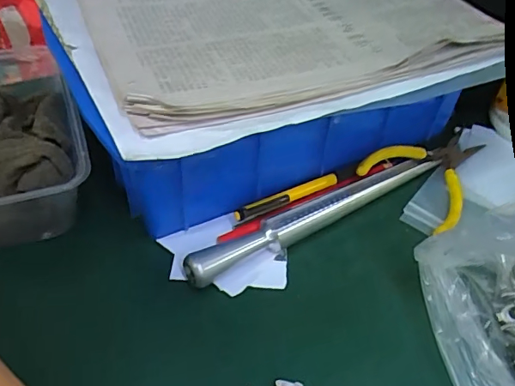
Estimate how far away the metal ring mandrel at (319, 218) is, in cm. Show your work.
Edge pixels: (185, 275), (438, 164)
Physical span across the line of sight ≈ 19.4 cm
Span in pixels = √((438 - 185)² + (275 - 164)²) = 276 px
Focal length ≈ 500 px
Depth = focal length × physical span / span in pixels = 500 × 19.4 / 276 = 35.1 cm
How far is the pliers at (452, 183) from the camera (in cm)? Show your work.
Edge pixels: (368, 155), (456, 224)
Physical span across the line of sight ≈ 8.7 cm
Span in pixels = √((456 - 368)² + (224 - 155)²) = 112 px
Depth = focal length × physical span / span in pixels = 500 × 8.7 / 112 = 38.8 cm
